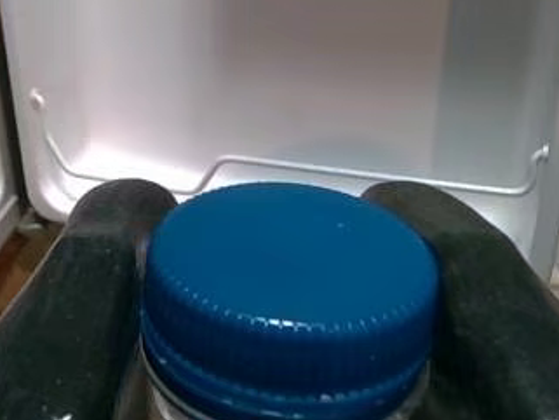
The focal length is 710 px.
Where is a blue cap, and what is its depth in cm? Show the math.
Pixel: (293, 293)
Edge pixels: (143, 295), (432, 325)
Apparent size = sqrt((432 - 143)^2 + (325 - 295)^2) = 291 px
Physical size: about 2.7 cm
Distance = focal length * physical size / apparent size = 710 * 2.7 / 291 = 6.6 cm
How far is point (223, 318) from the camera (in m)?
0.06
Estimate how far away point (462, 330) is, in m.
0.07
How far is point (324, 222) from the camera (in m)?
0.08
